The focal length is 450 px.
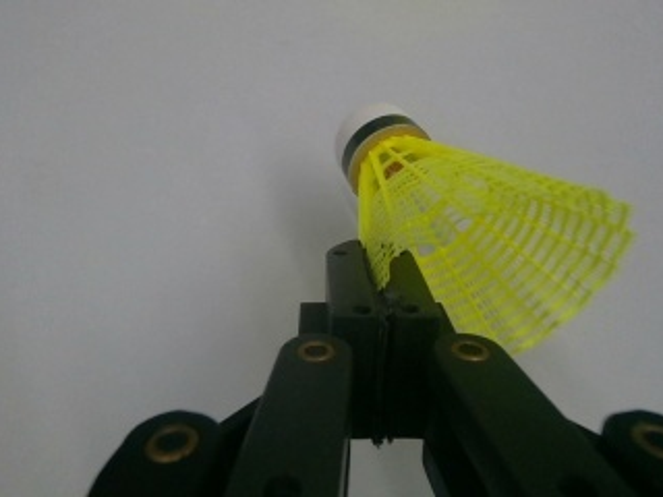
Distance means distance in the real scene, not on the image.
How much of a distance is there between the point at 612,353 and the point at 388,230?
4.10 inches

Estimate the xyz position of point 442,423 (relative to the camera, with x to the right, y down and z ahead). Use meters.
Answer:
(0.017, 0.027, 0.071)

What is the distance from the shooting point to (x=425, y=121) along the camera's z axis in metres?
0.19

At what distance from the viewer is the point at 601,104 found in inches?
8.33

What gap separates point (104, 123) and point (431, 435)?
0.515 ft

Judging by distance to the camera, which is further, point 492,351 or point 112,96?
point 112,96

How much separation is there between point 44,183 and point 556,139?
203 mm

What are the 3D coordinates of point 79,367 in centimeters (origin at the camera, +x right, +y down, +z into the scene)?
(-7.4, 3.5, 13.0)

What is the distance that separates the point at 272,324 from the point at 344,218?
0.154 ft

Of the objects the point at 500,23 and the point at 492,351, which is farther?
the point at 500,23

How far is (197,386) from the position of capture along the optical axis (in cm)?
13.3

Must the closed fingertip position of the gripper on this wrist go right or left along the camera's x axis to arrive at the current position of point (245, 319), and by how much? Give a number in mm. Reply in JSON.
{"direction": "left", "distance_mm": 35}

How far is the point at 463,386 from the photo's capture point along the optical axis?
0.208 ft

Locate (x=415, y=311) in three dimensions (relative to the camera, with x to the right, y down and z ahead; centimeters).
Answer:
(1.5, 1.1, 8.1)

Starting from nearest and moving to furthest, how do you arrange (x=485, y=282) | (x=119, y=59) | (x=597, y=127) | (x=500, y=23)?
1. (x=485, y=282)
2. (x=119, y=59)
3. (x=597, y=127)
4. (x=500, y=23)

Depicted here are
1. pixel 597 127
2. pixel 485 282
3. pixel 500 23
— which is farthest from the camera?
pixel 500 23

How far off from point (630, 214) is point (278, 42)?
6.53 inches

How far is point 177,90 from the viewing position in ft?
0.58

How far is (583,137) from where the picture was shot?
20.0cm

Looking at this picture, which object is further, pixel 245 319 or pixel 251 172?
pixel 251 172

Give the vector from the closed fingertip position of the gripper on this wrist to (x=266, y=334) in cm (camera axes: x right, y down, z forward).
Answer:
(-2.8, 2.1, 3.0)

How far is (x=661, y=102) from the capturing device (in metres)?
0.22

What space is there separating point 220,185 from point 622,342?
0.15 metres

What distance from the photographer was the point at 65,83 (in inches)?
6.73

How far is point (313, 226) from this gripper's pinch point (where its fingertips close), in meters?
0.05

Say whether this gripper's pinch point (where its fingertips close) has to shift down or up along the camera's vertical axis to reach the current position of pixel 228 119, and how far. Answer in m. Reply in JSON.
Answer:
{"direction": "up", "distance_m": 0.057}

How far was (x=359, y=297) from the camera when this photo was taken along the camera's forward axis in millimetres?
84
